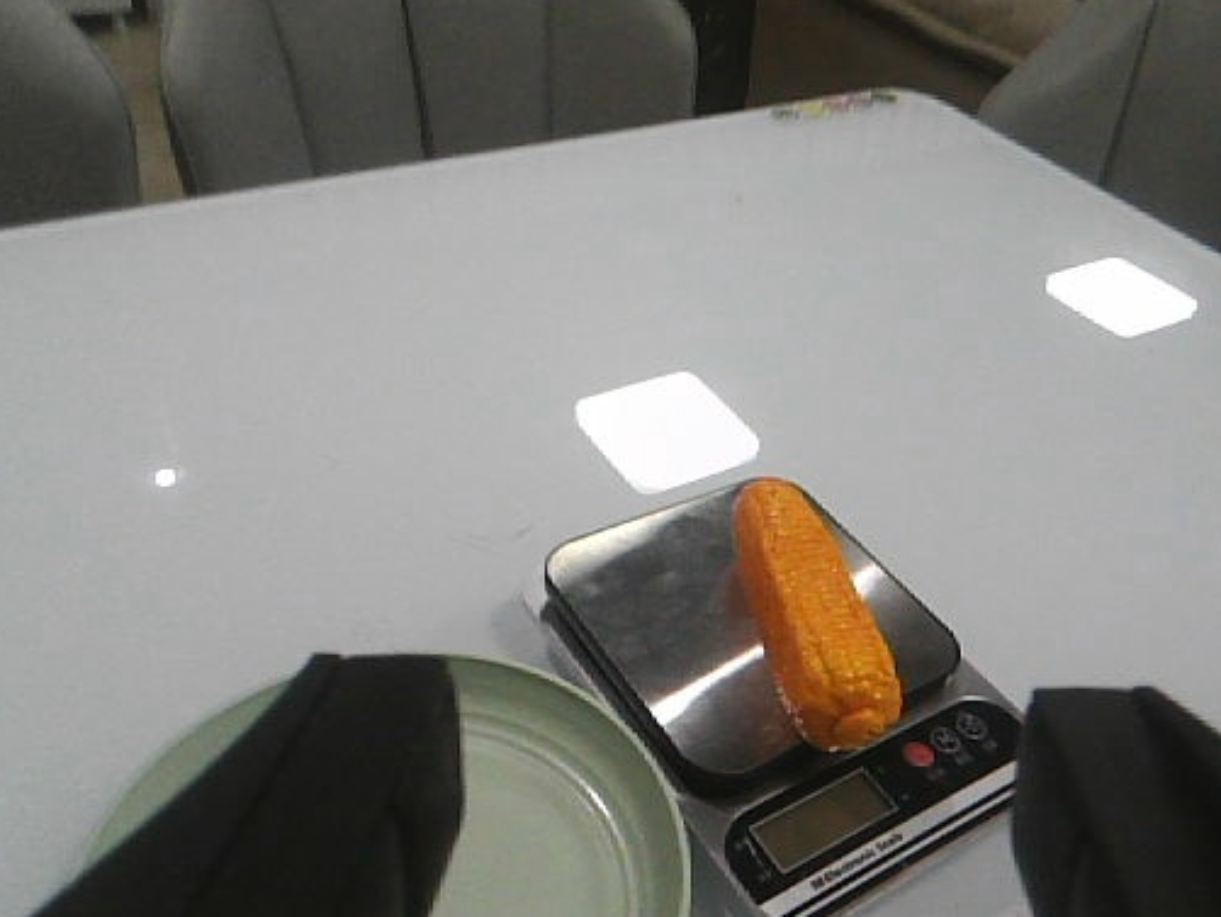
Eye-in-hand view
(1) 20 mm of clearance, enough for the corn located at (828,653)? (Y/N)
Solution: N
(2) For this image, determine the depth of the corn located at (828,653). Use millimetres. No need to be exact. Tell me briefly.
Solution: The camera is 427 mm from the corn located at (828,653).
